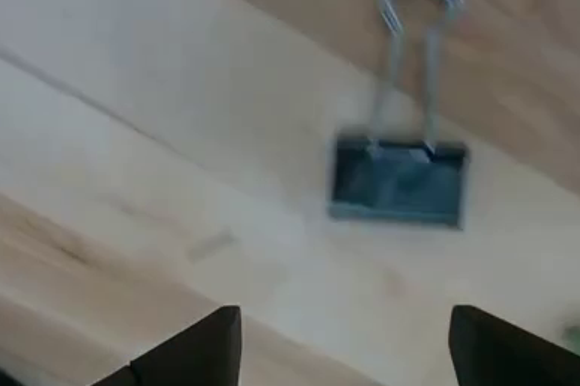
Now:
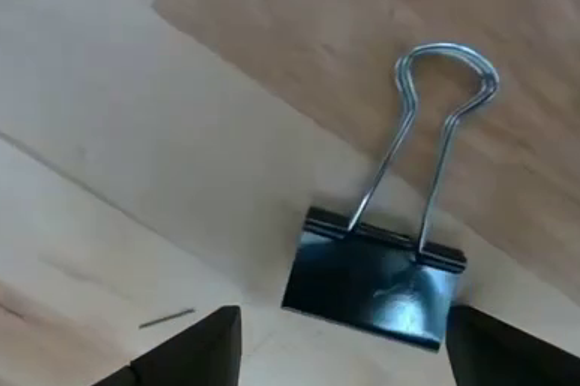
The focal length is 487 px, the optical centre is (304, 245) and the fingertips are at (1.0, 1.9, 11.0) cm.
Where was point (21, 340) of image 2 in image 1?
[85, 284]
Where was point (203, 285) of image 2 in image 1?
[249, 209]
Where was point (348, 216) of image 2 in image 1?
[367, 133]
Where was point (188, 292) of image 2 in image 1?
[235, 218]
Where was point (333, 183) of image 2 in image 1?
[349, 104]
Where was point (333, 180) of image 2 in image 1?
[349, 100]
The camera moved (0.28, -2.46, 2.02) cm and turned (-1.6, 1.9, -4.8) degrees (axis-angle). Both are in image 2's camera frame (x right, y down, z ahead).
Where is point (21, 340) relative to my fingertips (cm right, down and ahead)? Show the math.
Same point in image 1: (85, 284)
Lens distortion: small
With the camera's turn undone = (85, 284) rotated by (1.6, -1.9, 4.8) degrees = (64, 251)
Disparity in y = 251 - 340 = -89 px
Pixels from centre = 251 - 245 = 6 px
Depth = (focal length * move down - pixels from centre * move ahead) / disparity = (487 * (-2.46) - 6 * 2.02) / (-89) = (-1198.02 - 12.12) / (-89) = -1210.14 / (-89) = 13.6 cm
Right of the camera = (x - centre x) * depth / focal length = (21 - 304) * 13.6 / 487 = -7.9 cm
Down from the camera = (y - centre y) * depth / focal length = (340 - 245) * 13.6 / 487 = 2.7 cm
From the fingertips = (right, down, depth) - fingertips = (-7.9, 2.7, 13.6) - (1.0, 1.9, 11.0) = (-8.9, 0.8, 2.6) cm
Between the fingers? no
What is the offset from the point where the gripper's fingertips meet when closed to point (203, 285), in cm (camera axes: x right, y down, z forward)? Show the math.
Same point in image 1: (249, 209)
Lens distortion: small
With the camera's turn undone = (249, 209) rotated by (1.6, -1.9, 4.8) degrees = (236, 190)
Disparity in y = 190 - 285 = -95 px
Pixels from centre = 190 - 245 = -55 px
Depth = (focal length * move down - pixels from centre * move ahead) / disparity = (487 * (-2.46) - (-55) * 2.02) / (-95) = (-1198.02 - (-111.1)) / (-95) = -1086.92 / (-95) = 11.4 cm
Right of the camera = (x - centre x) * depth / focal length = (203 - 304) * 11.4 / 487 = -2.4 cm
Down from the camera = (y - centre y) * depth / focal length = (285 - 245) * 11.4 / 487 = 0.9 cm
From the fingertips = (right, down, depth) - fingertips = (-2.4, 0.9, 11.4) - (1.0, 1.9, 11.0) = (-3.4, -1.0, 0.4) cm
Between the fingers? maybe
